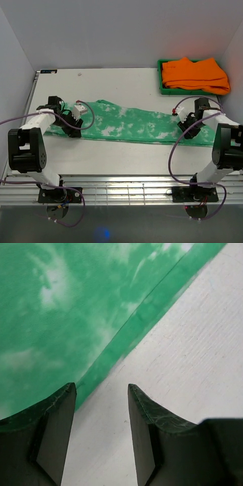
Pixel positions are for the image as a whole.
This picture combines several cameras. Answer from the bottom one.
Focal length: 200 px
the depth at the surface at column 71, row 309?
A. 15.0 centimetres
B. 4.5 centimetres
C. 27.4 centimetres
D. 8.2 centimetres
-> A
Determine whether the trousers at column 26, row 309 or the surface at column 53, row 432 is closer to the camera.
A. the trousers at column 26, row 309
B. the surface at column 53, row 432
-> B
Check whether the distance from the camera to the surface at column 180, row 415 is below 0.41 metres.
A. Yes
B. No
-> A
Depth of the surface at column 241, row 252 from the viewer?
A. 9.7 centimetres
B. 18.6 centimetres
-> B
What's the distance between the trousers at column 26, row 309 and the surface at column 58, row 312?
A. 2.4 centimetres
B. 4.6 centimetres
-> A
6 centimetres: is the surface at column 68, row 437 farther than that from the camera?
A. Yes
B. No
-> A
